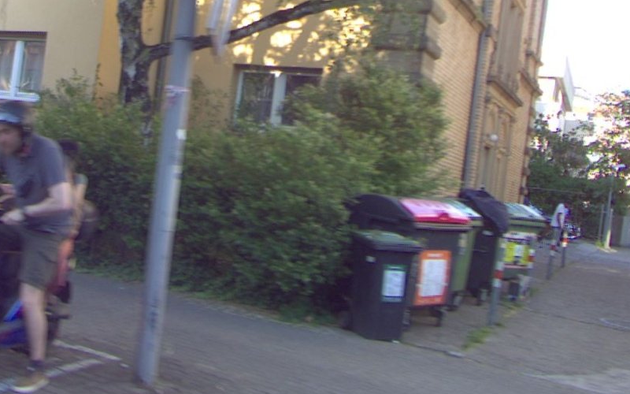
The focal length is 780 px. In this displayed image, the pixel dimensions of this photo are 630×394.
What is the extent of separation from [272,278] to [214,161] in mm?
1416

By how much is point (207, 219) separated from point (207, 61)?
602cm

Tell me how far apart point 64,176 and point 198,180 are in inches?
182

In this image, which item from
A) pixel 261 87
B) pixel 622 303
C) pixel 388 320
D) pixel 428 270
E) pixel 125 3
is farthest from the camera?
pixel 622 303

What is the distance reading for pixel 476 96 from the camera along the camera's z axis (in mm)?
17229

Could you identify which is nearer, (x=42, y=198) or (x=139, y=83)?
(x=42, y=198)

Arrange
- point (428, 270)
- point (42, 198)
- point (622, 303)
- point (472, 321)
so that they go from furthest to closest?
point (622, 303)
point (472, 321)
point (428, 270)
point (42, 198)

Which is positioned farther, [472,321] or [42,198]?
[472,321]

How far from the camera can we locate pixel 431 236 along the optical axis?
9.09 metres

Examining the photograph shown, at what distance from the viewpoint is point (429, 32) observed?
13.1 meters

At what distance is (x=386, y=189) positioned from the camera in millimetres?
10013

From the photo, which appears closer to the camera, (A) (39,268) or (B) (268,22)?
(A) (39,268)

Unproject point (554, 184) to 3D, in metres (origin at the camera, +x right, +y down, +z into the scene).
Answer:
(11.19, -0.60, 39.98)

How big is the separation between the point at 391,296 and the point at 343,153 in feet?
5.60

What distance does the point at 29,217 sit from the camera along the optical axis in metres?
4.69

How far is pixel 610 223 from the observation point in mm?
36492

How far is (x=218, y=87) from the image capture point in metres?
14.5

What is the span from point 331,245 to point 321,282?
402mm

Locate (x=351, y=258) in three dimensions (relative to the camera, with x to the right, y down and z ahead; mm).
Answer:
(374, 651, 8975)

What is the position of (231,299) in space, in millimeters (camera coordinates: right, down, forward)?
(-992, 1155, 9202)

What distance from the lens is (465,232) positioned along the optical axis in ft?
31.7

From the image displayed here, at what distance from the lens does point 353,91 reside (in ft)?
38.5

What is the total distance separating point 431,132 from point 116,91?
5.72m
